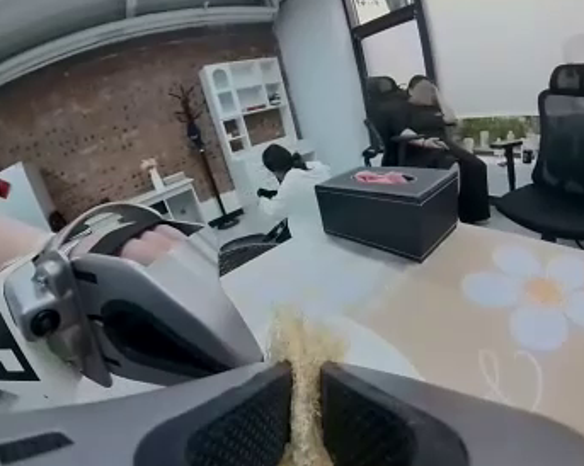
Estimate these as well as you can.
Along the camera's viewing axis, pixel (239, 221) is 330 centimetres out.
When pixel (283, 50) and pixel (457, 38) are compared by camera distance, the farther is pixel (283, 50).
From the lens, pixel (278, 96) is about 330 centimetres away.
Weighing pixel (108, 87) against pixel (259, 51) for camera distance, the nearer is pixel (108, 87).
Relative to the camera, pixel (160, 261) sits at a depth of 12 centimetres.
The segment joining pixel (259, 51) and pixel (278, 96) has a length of 68 centimetres.
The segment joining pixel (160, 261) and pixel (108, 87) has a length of 343 centimetres.
